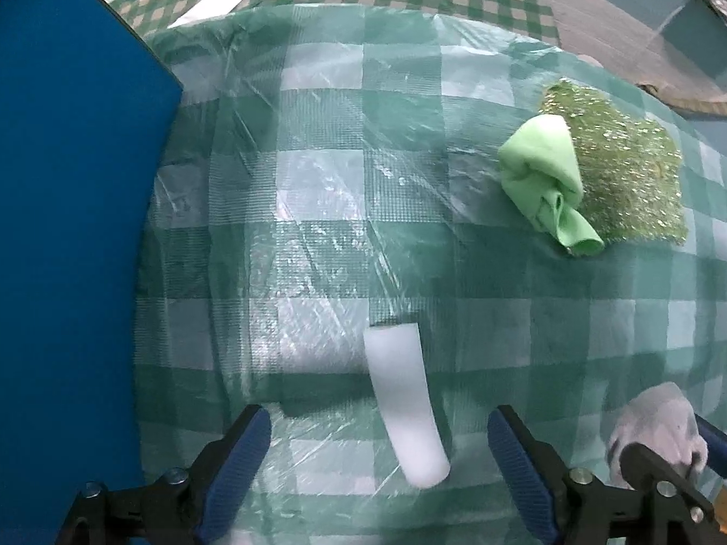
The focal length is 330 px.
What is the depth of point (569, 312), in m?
0.133
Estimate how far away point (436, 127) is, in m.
0.119
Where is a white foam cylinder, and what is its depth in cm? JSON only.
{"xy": [407, 403], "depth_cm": 12.2}
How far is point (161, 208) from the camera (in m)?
0.115
